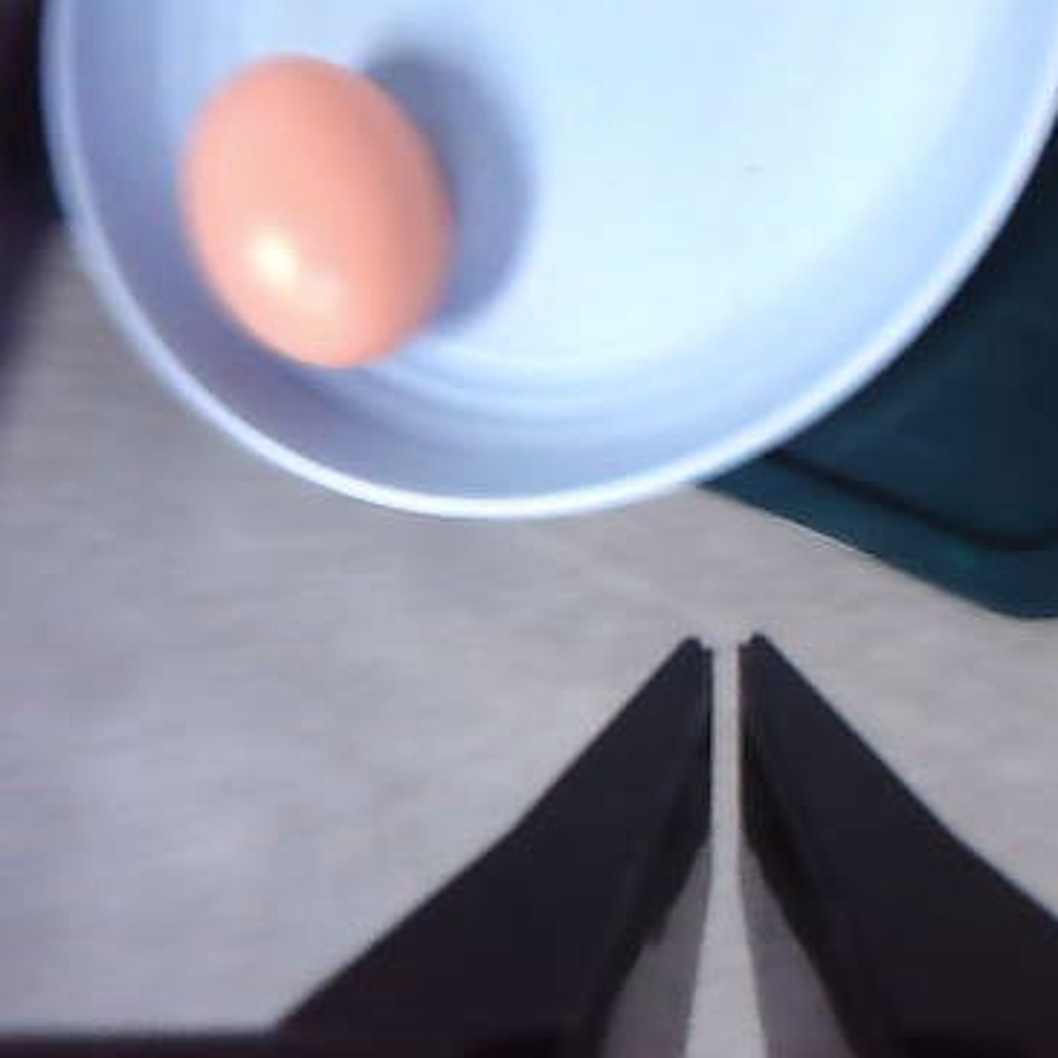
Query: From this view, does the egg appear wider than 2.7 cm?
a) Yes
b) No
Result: a) Yes
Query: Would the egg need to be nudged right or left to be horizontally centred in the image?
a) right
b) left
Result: a) right
